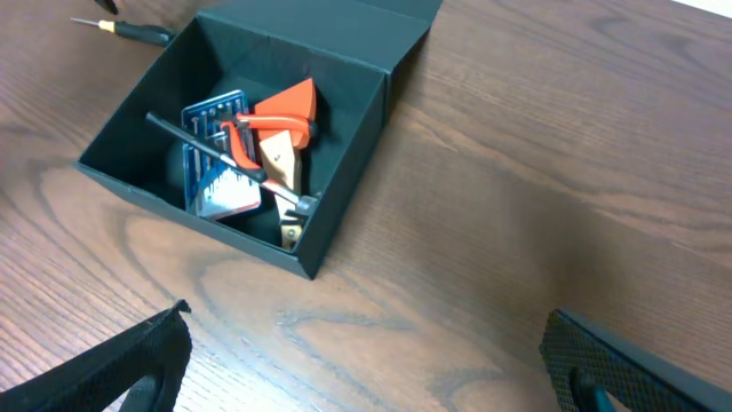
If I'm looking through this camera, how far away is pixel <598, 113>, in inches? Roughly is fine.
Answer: 16 in, roughly.
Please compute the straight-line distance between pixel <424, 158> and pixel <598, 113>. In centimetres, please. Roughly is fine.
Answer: Approximately 21 cm.
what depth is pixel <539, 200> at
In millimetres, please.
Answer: It's roughly 364 mm from the lens.
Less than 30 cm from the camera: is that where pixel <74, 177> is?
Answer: No.
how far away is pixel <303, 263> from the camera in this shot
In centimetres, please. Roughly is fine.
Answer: Its depth is about 28 cm.
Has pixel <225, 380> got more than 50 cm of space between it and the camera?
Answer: No.
